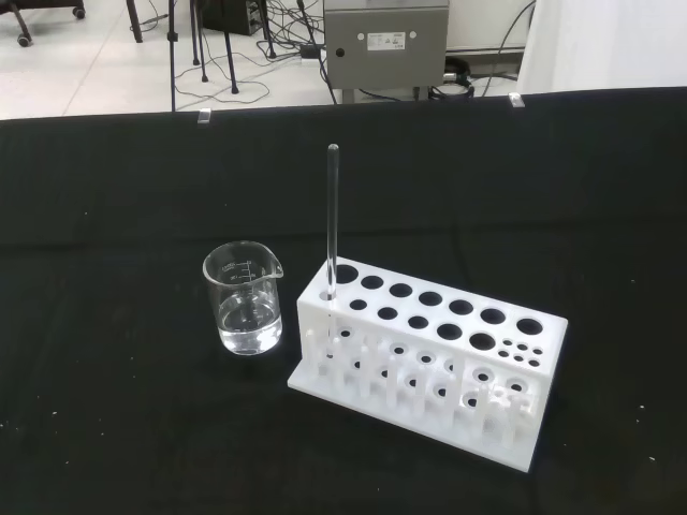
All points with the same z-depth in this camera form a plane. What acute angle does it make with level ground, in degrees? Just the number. 50
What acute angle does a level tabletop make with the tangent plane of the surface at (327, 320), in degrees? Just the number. 77
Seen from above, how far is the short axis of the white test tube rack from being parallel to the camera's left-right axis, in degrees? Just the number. 64
